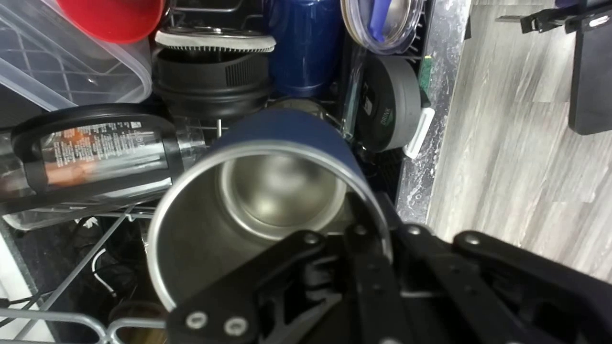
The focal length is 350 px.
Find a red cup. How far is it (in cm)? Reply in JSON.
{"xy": [117, 20], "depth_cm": 28.6}
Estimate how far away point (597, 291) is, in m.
0.095
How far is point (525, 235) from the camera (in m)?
1.667
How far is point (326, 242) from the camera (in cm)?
12.2
